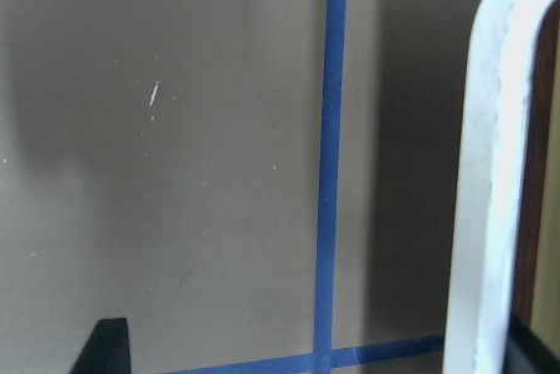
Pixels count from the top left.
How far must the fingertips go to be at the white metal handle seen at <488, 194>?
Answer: approx. 2.7 inches
